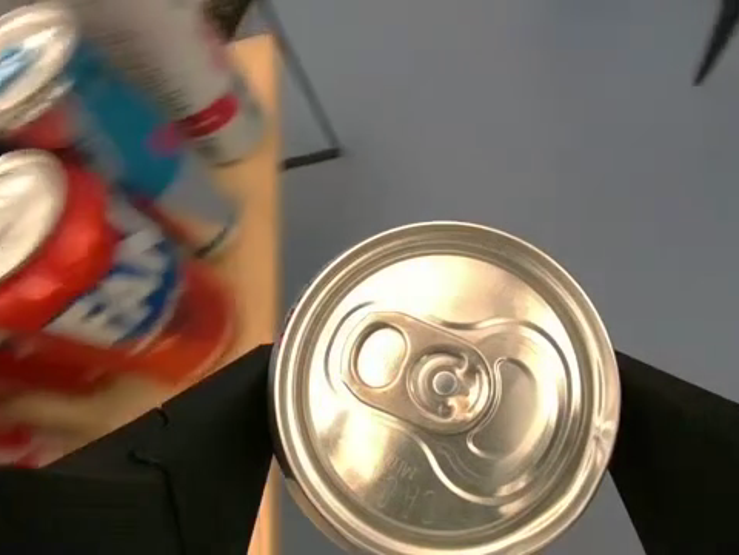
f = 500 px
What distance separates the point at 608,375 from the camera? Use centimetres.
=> About 9 centimetres.
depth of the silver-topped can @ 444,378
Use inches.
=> About 4 inches.
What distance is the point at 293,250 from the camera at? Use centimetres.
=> About 49 centimetres.
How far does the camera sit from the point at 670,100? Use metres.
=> About 0.47 metres.
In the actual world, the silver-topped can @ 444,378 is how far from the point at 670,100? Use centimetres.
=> About 51 centimetres.
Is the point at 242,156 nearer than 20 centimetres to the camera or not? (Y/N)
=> N.
